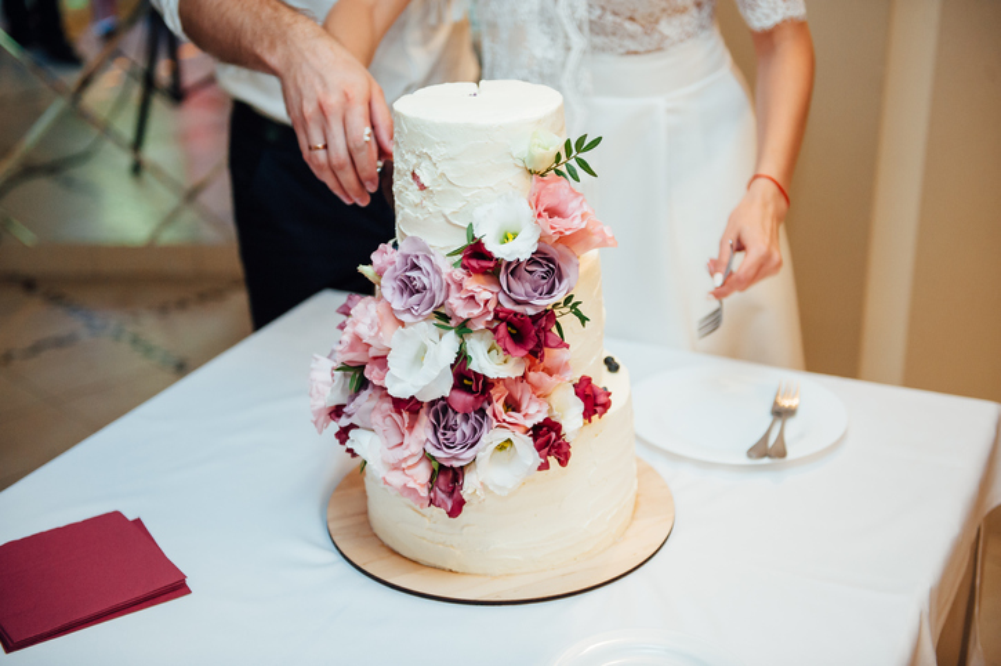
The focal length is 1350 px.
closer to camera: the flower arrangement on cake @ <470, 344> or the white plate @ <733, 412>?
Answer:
flower arrangement on cake
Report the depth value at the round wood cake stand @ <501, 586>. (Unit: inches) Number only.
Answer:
50.0
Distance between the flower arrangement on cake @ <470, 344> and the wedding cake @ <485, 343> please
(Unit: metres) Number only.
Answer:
0.013
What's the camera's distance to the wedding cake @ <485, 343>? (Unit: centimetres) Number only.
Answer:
118.2
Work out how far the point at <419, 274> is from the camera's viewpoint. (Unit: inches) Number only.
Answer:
46.5
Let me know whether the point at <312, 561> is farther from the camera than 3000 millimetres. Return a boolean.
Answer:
false
